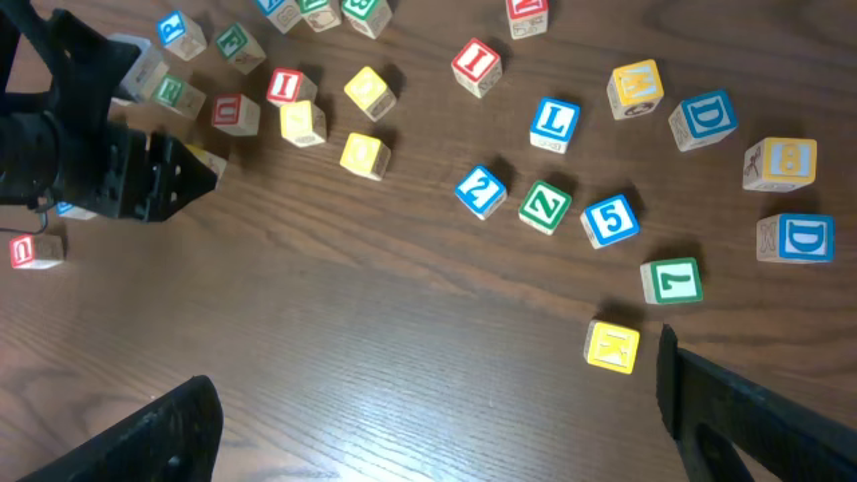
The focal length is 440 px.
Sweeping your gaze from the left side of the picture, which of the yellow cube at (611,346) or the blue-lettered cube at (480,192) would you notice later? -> the yellow cube
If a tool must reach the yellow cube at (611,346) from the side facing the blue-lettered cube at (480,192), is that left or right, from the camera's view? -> left
